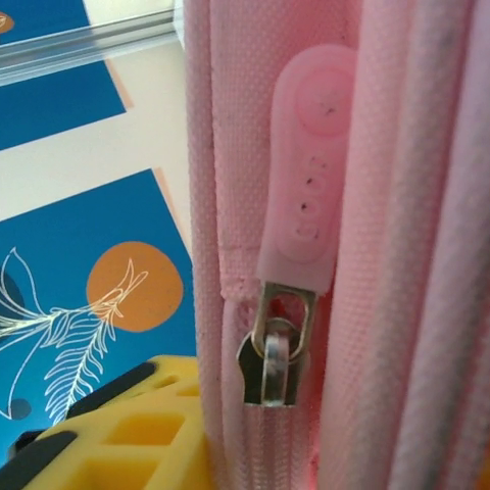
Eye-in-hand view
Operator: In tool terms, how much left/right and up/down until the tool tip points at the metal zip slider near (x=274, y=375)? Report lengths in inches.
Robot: 0.1 inches left / 1.1 inches up.
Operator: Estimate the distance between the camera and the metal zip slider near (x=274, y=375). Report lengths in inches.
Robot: 2.3 inches.
